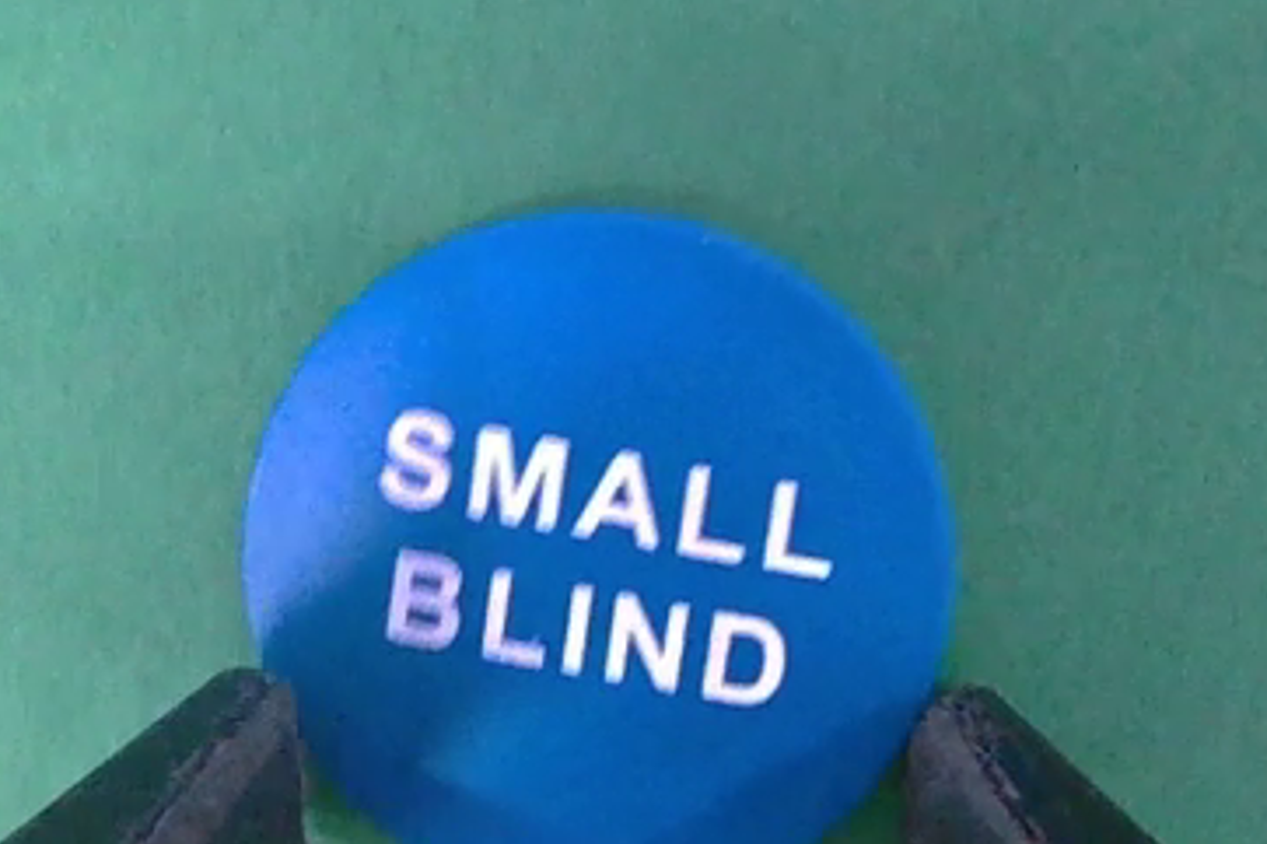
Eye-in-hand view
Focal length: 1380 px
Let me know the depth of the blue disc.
9.0 cm
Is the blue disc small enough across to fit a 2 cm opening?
No
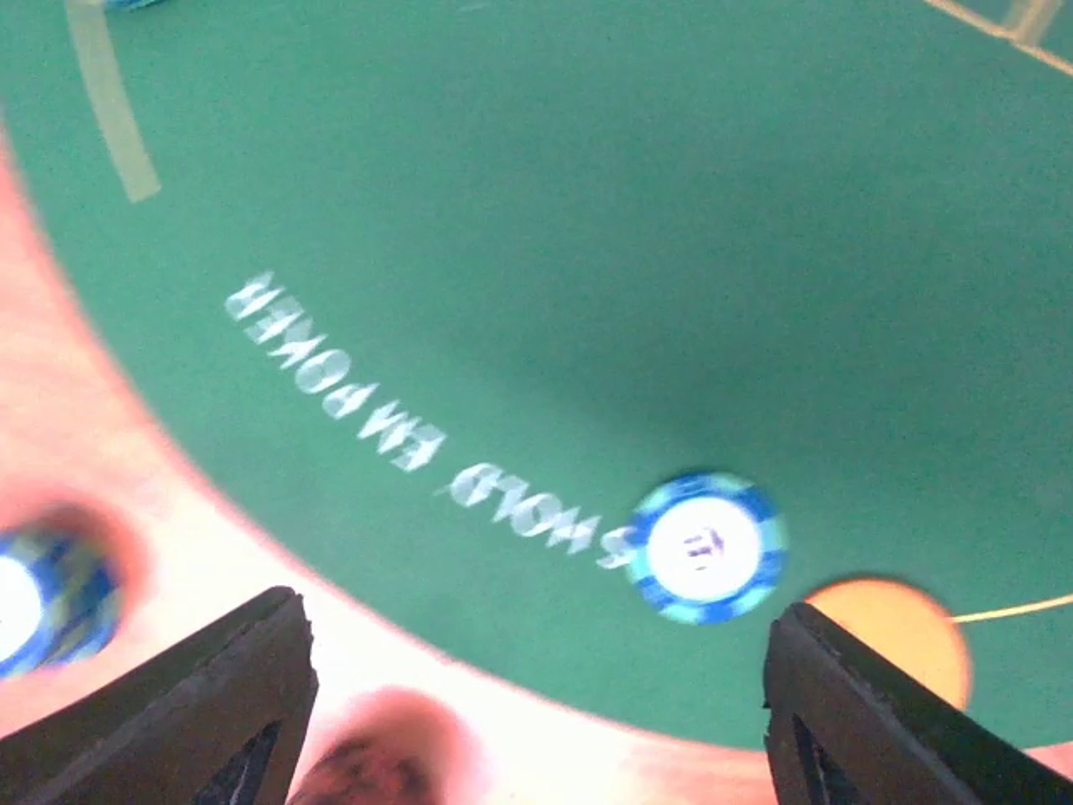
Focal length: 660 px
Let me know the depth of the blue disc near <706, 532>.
17.3 cm
